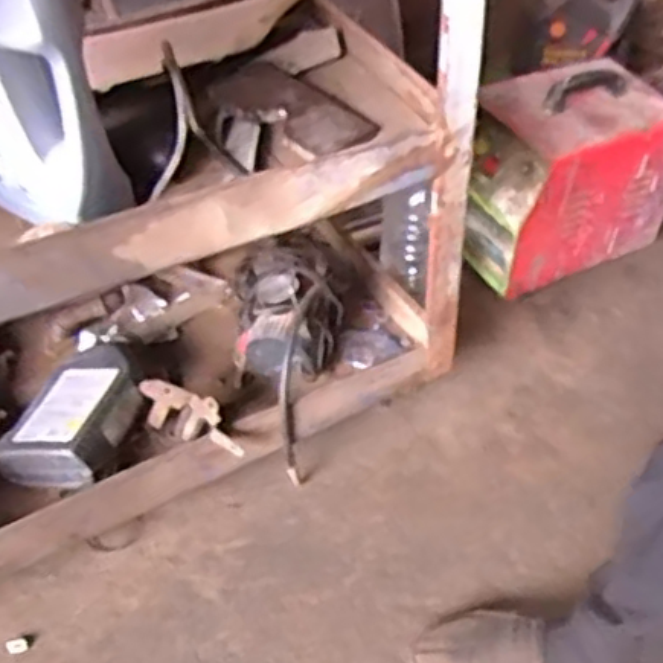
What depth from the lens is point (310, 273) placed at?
41.22 inches

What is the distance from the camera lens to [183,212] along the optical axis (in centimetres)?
78.3

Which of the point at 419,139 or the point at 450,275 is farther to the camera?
the point at 450,275

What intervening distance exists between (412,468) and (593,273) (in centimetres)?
54.5

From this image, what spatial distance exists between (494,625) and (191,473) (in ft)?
1.195

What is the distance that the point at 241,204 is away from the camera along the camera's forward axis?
2.658ft

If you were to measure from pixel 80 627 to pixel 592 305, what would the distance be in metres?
0.867

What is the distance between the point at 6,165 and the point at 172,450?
337 mm

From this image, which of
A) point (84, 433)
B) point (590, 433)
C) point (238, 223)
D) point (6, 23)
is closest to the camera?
point (6, 23)

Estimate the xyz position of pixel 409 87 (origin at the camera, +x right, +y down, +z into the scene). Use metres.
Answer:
(0.089, -0.260, 0.966)

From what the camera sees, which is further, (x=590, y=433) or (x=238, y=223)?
(x=590, y=433)

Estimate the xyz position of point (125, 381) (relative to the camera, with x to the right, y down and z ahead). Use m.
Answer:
(-0.212, 0.057, 1.007)

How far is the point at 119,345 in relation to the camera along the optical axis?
1.060 metres

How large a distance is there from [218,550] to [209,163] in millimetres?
426

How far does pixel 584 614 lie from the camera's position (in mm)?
830

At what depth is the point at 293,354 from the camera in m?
1.047

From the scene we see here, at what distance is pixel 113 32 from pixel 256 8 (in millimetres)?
160

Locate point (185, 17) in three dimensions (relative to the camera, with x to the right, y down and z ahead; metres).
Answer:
(-0.146, -0.331, 1.005)

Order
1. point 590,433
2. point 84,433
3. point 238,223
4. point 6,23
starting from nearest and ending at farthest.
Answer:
point 6,23 < point 238,223 < point 84,433 < point 590,433

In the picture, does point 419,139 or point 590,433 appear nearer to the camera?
point 419,139

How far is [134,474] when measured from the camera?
956 millimetres

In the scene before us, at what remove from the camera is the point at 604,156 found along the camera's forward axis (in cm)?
125.2

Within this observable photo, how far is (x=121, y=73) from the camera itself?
0.997 m
